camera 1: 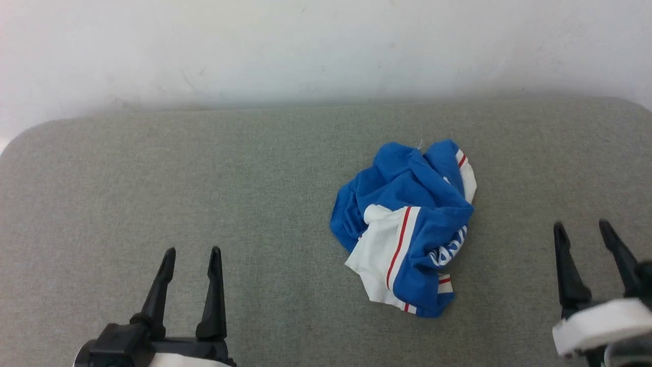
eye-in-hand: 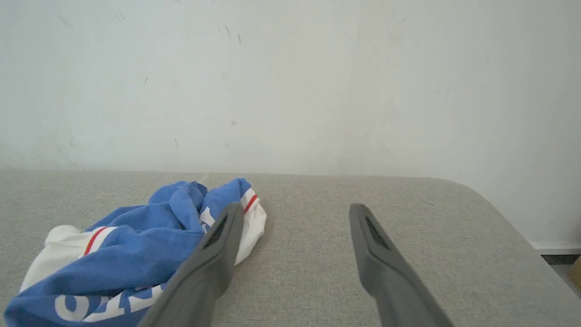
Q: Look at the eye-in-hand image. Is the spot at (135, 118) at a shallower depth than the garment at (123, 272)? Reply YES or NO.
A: NO
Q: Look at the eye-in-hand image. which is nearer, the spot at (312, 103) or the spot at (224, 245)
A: spot at (224, 245)
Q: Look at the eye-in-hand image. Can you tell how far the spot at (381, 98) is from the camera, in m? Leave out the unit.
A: 0.522
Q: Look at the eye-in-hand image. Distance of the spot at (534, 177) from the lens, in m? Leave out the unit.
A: 0.596
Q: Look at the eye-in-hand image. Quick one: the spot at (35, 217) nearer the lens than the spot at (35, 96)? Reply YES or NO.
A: YES
